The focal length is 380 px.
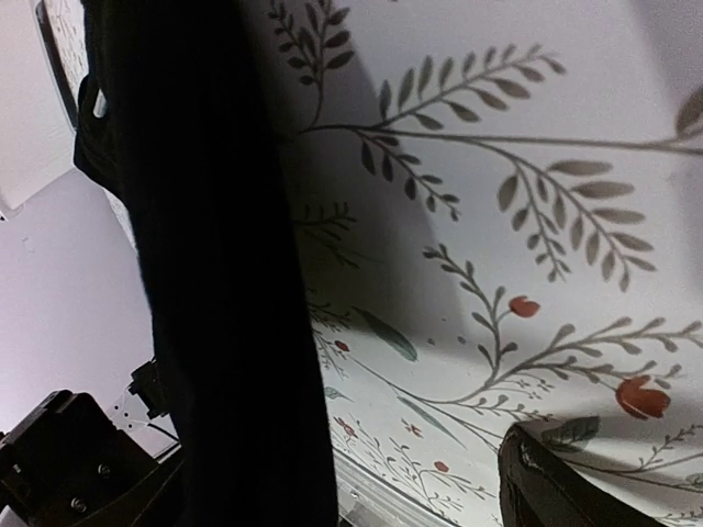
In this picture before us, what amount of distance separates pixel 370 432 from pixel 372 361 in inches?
2.84

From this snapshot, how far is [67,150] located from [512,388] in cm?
59.3

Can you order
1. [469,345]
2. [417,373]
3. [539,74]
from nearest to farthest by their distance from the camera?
[539,74]
[469,345]
[417,373]

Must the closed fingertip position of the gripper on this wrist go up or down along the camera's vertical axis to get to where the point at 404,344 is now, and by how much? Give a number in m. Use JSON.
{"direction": "up", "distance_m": 0.028}

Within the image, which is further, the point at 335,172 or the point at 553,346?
the point at 335,172

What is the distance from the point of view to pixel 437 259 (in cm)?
7.9

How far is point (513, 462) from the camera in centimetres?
8.2

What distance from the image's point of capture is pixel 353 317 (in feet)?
0.403

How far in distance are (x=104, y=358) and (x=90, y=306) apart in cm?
12.0

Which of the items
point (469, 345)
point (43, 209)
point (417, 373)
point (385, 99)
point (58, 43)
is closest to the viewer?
point (385, 99)

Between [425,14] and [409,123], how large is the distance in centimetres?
2.1

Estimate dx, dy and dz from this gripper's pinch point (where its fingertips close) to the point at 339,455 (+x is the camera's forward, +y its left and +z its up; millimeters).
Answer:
(182, 12, -104)

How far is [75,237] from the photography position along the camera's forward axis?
0.610 metres

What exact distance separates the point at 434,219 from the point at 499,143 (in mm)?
23

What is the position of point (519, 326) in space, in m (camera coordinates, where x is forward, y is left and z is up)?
(0.072, -0.034, -0.014)

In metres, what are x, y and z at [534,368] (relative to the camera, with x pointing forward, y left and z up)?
(0.074, -0.040, -0.024)

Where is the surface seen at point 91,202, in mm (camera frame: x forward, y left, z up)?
(623, 528, 119)

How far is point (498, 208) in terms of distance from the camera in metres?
0.061

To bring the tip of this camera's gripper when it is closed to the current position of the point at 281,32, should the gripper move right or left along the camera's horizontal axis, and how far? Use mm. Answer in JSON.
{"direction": "left", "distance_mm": 18}

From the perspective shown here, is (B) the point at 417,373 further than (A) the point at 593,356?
Yes

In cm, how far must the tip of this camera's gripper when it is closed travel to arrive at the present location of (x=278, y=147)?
8.7

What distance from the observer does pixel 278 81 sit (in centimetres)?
8.4

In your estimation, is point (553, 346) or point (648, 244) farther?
point (553, 346)

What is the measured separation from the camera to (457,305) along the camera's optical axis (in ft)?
0.271

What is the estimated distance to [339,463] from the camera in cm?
29.6

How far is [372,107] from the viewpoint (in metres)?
0.069
